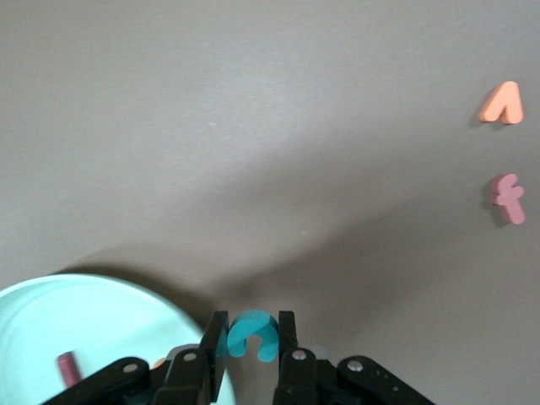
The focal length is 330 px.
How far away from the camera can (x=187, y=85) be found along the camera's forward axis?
0.206 meters

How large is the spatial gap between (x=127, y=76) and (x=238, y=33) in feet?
0.246

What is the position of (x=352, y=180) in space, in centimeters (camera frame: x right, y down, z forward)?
(5.2, -1.6, 21.3)

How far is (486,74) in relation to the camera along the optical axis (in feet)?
0.654

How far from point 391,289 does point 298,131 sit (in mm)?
126

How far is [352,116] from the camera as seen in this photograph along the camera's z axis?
8.11 inches

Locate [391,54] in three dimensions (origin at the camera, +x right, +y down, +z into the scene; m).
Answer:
(0.073, -0.093, 0.199)

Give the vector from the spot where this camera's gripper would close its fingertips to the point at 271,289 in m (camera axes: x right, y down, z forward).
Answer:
(0.009, -0.004, 0.063)

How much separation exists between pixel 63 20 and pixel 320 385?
0.246 meters

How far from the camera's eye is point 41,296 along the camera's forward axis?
0.713 feet

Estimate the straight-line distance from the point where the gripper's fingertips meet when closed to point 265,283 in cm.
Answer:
6.3

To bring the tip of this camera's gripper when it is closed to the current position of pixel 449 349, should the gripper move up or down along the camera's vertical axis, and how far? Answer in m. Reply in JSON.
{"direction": "down", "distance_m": 0.040}

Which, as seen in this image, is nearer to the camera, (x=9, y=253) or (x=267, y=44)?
(x=267, y=44)

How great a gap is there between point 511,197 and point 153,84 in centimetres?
23.8

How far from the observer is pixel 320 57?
0.658 ft

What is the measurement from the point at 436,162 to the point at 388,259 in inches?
2.79

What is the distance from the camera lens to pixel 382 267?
0.223 meters

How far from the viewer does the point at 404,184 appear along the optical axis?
0.212m

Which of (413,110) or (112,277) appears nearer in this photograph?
(413,110)

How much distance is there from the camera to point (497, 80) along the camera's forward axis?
0.200 meters

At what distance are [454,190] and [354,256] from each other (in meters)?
0.078

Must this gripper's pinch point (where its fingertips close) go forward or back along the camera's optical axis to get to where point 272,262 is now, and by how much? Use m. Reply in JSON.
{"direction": "forward", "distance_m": 0.060}

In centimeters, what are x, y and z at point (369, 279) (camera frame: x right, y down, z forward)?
(6.6, 5.1, 22.4)

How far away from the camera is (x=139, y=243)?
0.734ft
